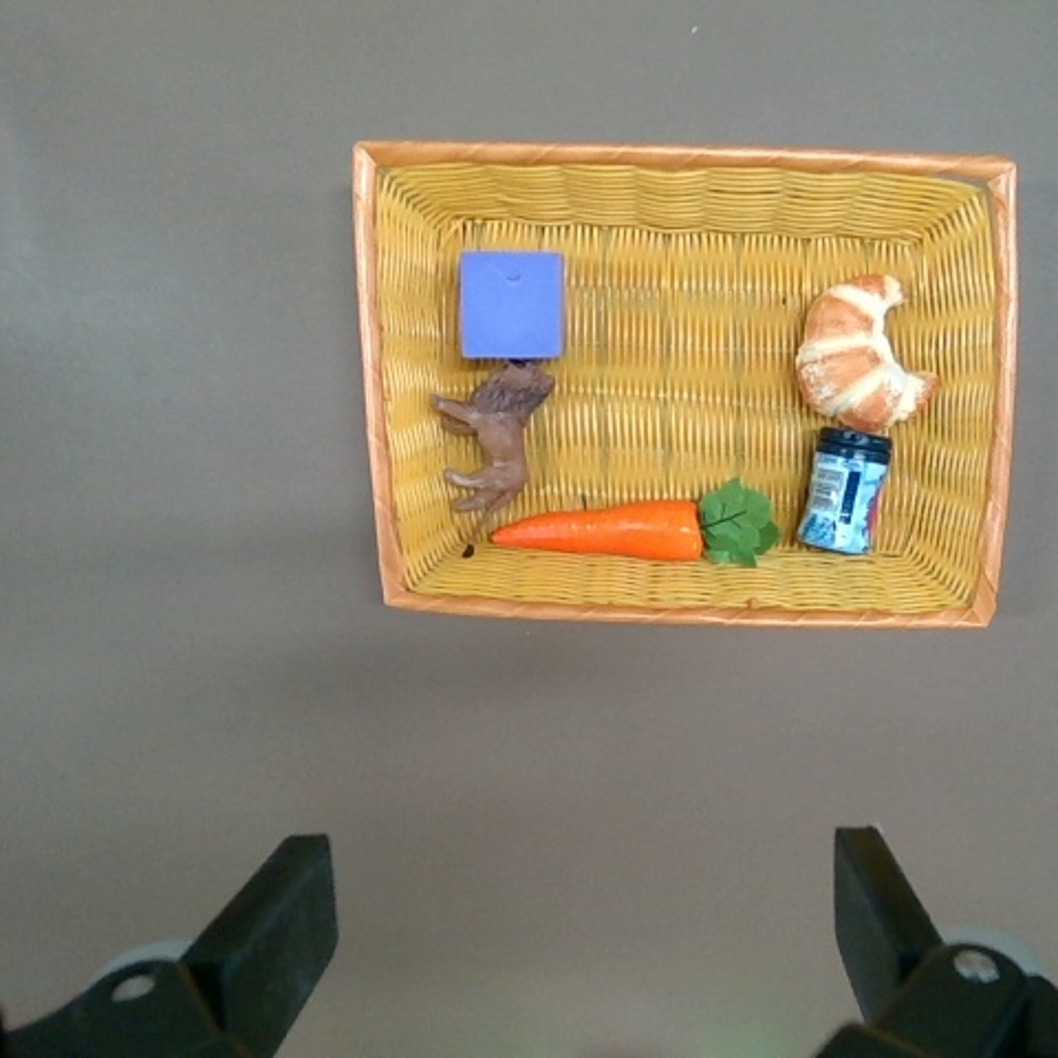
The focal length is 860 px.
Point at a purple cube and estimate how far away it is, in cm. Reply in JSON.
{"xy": [510, 287], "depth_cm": 50.1}
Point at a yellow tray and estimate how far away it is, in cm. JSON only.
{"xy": [699, 252], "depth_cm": 55.3}
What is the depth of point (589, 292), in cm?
55.8
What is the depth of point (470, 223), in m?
0.543
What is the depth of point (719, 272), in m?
0.556
